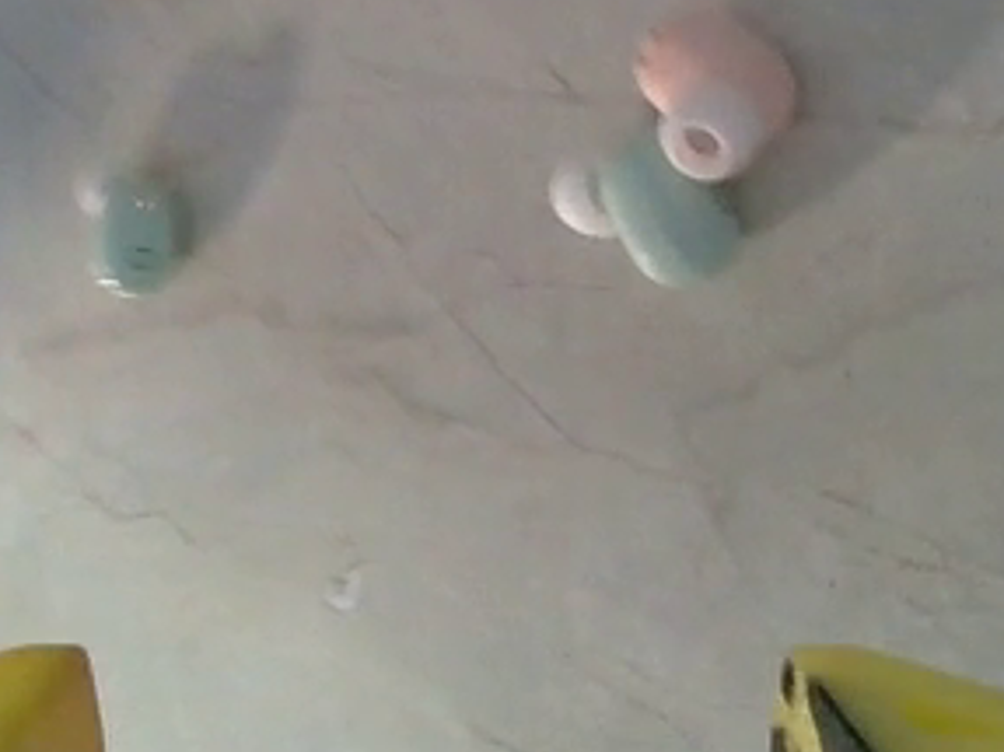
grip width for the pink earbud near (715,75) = 2.1 cm
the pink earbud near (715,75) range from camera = 17.2 cm
